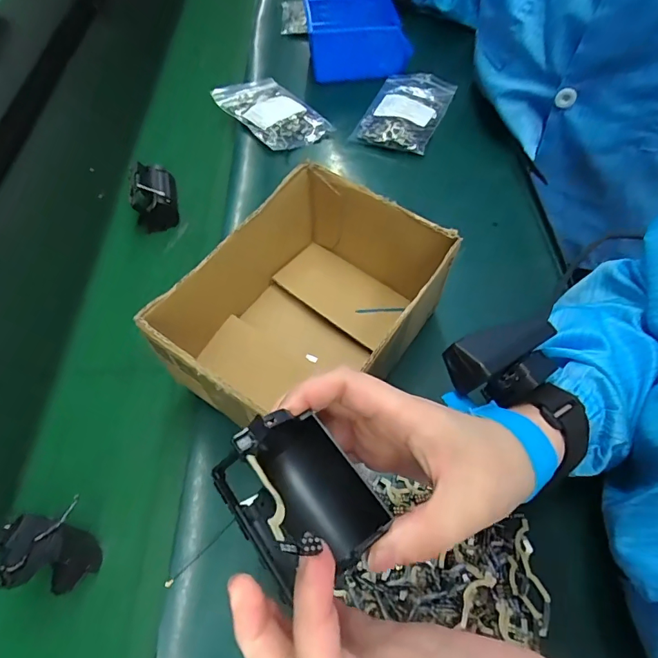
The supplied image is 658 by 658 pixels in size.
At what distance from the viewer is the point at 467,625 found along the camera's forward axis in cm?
28.3

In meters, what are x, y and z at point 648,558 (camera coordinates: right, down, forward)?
(0.170, 0.122, 0.237)

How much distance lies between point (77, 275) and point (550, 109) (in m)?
0.640

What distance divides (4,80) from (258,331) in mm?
879

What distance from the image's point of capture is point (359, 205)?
37.1 cm

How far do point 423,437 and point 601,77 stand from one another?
0.441 meters

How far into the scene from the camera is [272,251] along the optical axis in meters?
0.395

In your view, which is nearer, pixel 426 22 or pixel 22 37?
pixel 426 22

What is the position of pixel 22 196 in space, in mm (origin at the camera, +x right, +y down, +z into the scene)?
(-416, -181, 590)

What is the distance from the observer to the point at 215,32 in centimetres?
119.4

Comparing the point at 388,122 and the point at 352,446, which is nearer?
the point at 352,446

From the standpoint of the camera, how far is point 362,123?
0.561 metres

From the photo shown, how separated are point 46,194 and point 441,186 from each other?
21.51 inches

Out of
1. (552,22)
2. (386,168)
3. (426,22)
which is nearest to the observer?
(552,22)

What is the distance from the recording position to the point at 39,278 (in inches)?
22.29

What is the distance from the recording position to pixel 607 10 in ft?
1.296

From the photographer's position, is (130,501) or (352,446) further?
(130,501)

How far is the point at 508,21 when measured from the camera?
1.509 feet

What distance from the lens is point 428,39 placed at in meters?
0.705

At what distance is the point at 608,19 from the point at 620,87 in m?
0.067

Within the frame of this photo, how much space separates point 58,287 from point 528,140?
2.049ft

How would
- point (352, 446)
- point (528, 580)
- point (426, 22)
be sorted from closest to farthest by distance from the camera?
point (352, 446)
point (528, 580)
point (426, 22)

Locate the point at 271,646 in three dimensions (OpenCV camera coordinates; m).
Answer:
(-0.024, 0.131, 0.183)
